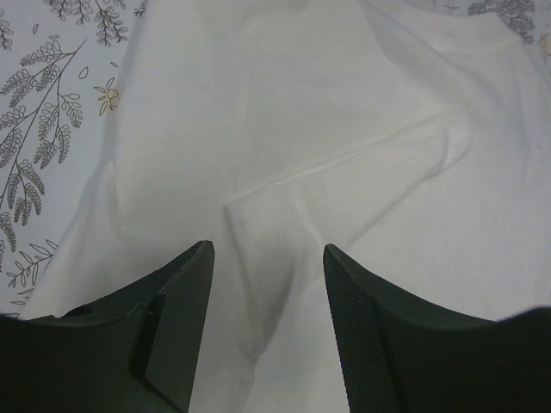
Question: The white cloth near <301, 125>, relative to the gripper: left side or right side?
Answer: Right.

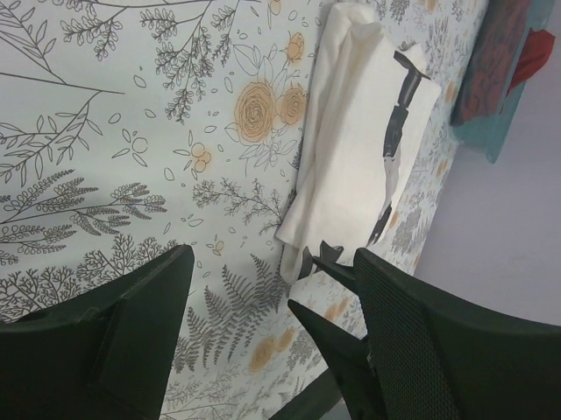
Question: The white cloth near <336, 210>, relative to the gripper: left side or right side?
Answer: Right.

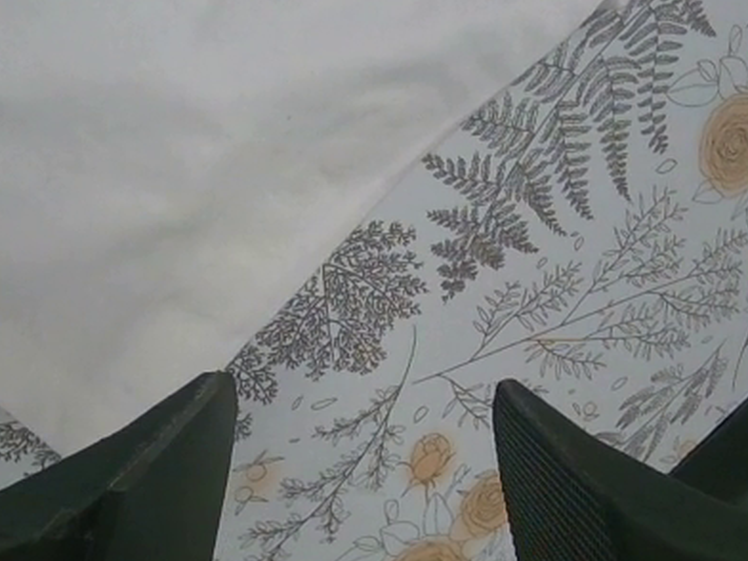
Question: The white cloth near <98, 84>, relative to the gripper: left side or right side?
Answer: Left.

